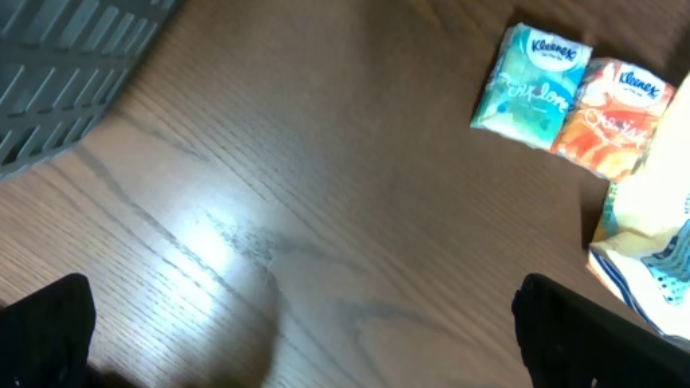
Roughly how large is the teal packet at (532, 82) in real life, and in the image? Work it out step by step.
Real span ≈ 7.3 cm
Edges: (512, 138), (551, 34)
Apparent span = √((551 - 512)² + (138 - 34)²) = 111 px
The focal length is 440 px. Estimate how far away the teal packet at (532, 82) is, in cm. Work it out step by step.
Distance from the camera = focal length · real span / apparent span = 440 · 7.3 / 111 = 28.9 cm
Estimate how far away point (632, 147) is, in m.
0.29
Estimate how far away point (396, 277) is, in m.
0.34
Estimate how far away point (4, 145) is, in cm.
20.7
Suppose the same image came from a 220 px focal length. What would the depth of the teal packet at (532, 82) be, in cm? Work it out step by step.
Distance from the camera = focal length · real span / apparent span = 220 · 7.3 / 111 = 14.5 cm
